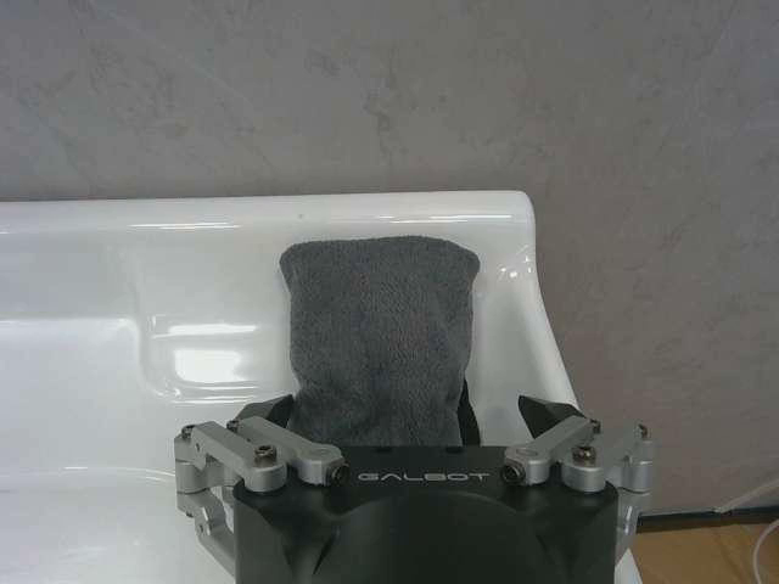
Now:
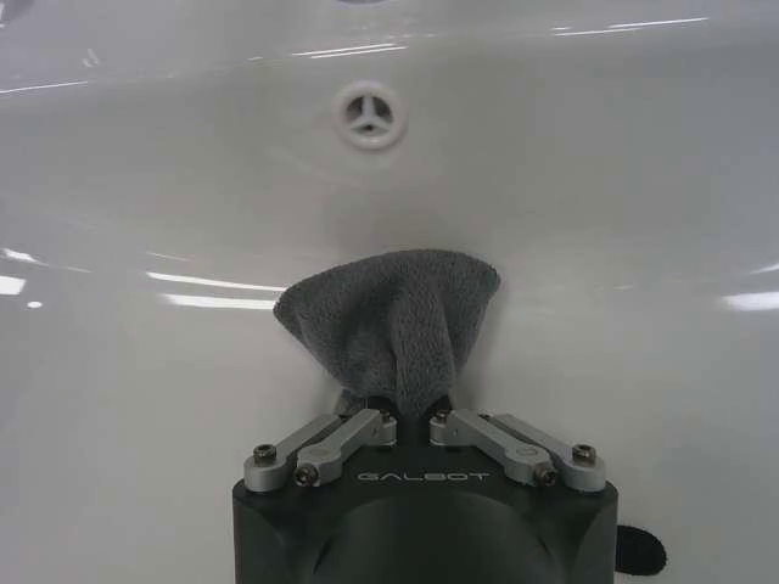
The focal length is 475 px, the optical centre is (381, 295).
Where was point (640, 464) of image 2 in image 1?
out of view
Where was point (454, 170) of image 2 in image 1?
out of view
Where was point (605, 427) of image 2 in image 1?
out of view
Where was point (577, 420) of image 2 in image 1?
out of view
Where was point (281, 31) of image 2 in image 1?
out of view
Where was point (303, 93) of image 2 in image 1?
out of view
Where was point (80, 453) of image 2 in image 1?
out of view
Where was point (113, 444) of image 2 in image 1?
out of view
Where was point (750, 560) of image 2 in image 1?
out of view
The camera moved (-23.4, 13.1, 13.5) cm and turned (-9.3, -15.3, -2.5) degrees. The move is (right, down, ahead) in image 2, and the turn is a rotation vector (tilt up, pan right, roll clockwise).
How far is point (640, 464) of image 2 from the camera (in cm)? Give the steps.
Same point in image 1: out of view, so can't triangulate
Depth by eye ≈ 19.5 cm
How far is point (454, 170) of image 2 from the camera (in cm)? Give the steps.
Same point in image 1: out of view, so can't triangulate
Depth by eye ≈ 19.6 cm
